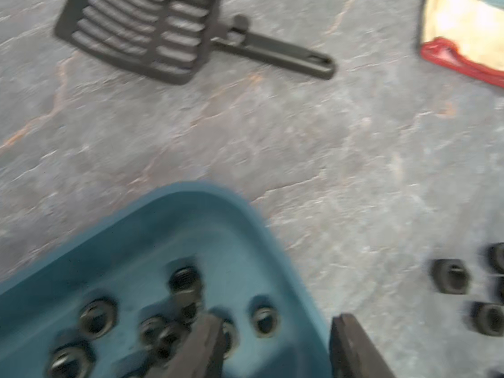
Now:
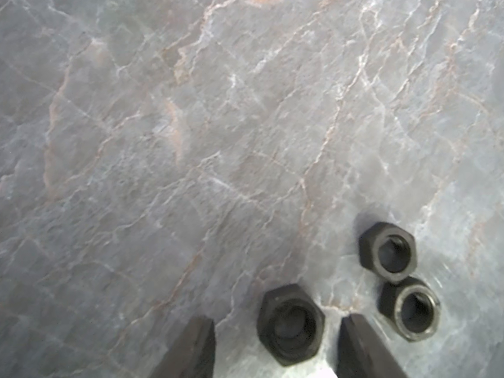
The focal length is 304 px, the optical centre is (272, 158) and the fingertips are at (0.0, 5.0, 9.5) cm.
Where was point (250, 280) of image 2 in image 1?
[428, 251]
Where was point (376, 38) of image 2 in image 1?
[503, 146]
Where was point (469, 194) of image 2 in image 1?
out of view
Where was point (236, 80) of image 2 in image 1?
[428, 151]
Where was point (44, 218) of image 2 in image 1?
[338, 192]
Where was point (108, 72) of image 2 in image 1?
[370, 134]
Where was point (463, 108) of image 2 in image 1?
out of view
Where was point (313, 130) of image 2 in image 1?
[465, 185]
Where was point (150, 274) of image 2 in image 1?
[380, 232]
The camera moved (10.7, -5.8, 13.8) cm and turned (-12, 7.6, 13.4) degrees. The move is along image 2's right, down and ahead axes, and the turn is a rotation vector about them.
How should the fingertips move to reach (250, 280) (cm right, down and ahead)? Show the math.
In image 1: (428, 251)
Lens distortion: small
Without the rotation = (428, 251) rotated by (12, -7.6, -13.4) degrees = (385, 151)
Parallax in x = 385 - 250 = 135 px
Pixels from centre = 385 - 272 = 113 px
Depth = (focal length * move right - pixels from centre * move ahead) / parallax = (304 * 10.7 - 113 * 13.8) / 135 = (3252.8 - 1559.4) / 135 = 1693.4 / 135 = 12.5 cm
Right of the camera ≈ -0.9 cm
Down from the camera ≈ 4.7 cm
From the fingertips = (right, down, depth) - fingertips = (-0.9, 4.7, 12.5) - (0.0, 5.0, 9.5) = (-0.9, -0.3, 3.0) cm
Between the fingers? no
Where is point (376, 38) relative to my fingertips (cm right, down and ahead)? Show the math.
In image 1: (503, 146)
Lens distortion: small
Without the rotation = (503, 146) rotated by (12, -7.6, -13.4) degrees = (438, 38)
Parallax in x = 438 - 376 = 62 px
Pixels from centre = 438 - 272 = 166 px
Depth = (focal length * move right - pixels from centre * move ahead) / parallax = (304 * 10.7 - 166 * 13.8) / 62 = (3252.8 - 2290.8) / 62 = 962 / 62 = 15.5 cm
Right of the camera ≈ 5.3 cm
Down from the camera ≈ -5.7 cm
From the fingertips = (right, down, depth) - fingertips = (5.3, -5.7, 15.5) - (0.0, 5.0, 9.5) = (5.3, -10.7, 6.0) cm
Between the fingers? no
